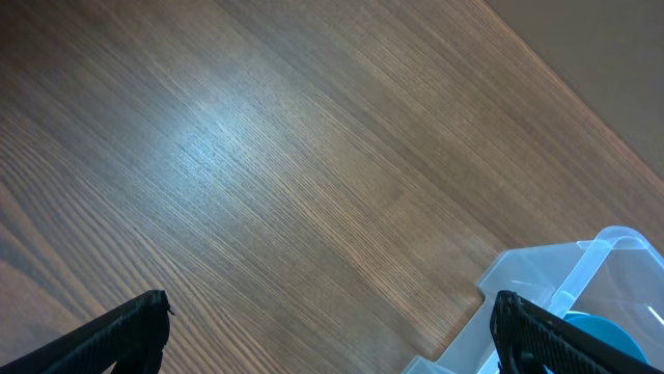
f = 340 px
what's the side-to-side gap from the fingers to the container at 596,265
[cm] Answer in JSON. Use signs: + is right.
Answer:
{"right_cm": 20.6}
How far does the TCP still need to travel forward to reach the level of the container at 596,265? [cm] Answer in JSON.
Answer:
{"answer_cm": 13.7}
